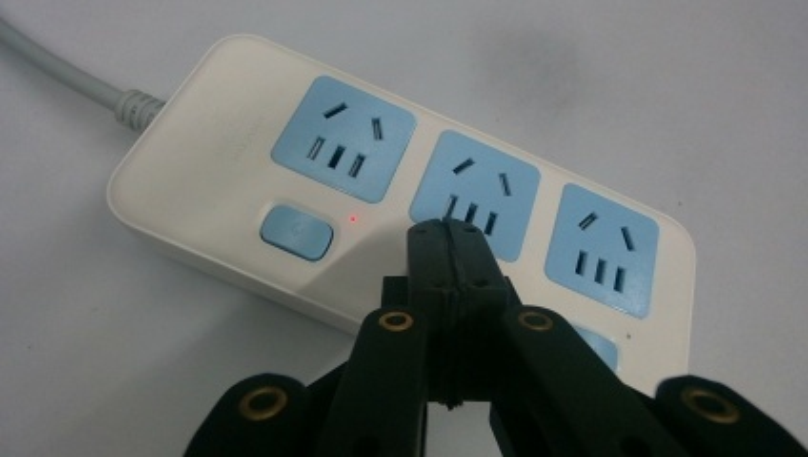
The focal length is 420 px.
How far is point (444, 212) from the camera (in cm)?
11.9
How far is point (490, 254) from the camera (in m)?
0.087
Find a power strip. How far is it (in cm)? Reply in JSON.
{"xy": [286, 166], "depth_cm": 11.5}
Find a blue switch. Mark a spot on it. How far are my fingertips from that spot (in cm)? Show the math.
Where the fingertips would meet: at (439, 256), depth: about 11.4 cm
Blue switch: at (296, 231), depth: about 10.9 cm
Ahead = object depth - fingertip depth = 10.9 - 11.4 = -0.5 cm
Right of the fingertips: about -3.8 cm
Down from the fingertips: about -0.7 cm
Total distance = sqrt(ahead^2 + right^2 + down^2) = sqrt((-0.5)^2 + (-3.8)^2 + (-0.7)^2) = 3.9 cm
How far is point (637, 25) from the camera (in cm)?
21.0
